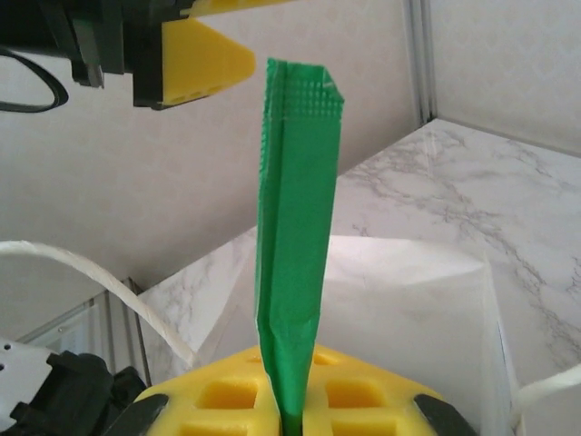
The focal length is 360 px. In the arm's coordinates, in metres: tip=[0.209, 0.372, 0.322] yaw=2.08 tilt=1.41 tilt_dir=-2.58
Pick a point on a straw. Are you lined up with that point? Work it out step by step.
Straw: pixel (295, 254)
Going straight down, the gripper lands: below the picture
Offset right in the picture ≈ 0.014 m
Offset up in the picture ≈ -0.010 m (measured in the arm's xy plane; from this camera angle, the point appears above the landing spot)
Picture right, in the arm's axes = (cos(yaw), sin(yaw)) = (cos(2.08), sin(2.08)) = (-0.487, 0.873)
Picture up, in the arm's axes = (-sin(yaw), cos(yaw)) = (-0.873, -0.487)
Move = offset right × picture right + offset up × picture up = 0.014 × (-0.487, 0.873) + (-0.010) × (-0.873, -0.487) = (0.002, 0.017) m
Goal = tip + move = (0.209, 0.372) + (0.002, 0.017) = (0.211, 0.389) m
Distance to move = √(0.002² + 0.017²) = 0.017 m
Lined up (within 0.02 m)? 0.017 < 0.02, so yes
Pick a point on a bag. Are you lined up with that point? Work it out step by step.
Bag: pixel (418, 309)
Going straight down, the gripper lands: below the picture
Offset right in the picture ≈ 0.043 m
Offset up in the picture ≈ 0.067 m
Picture right, in the arm's axes = (cos(yaw), sin(yaw)) = (cos(2.08), sin(2.08)) = (-0.487, 0.873)
Picture up, in the arm's axes = (-sin(yaw), cos(yaw)) = (-0.873, -0.487)
Move = offset right × picture right + offset up × picture up = 0.043 × (-0.487, 0.873) + 0.067 × (-0.873, -0.487) = (-0.079, 0.005) m
Goal = tip + move = (0.209, 0.372) + (-0.079, 0.005) = (0.130, 0.377) m
Distance to move = √((-0.079)² + 0.005²) = 0.079 m
Lined up (within 0.02 m)? 0.079 ≥ 0.02, so no
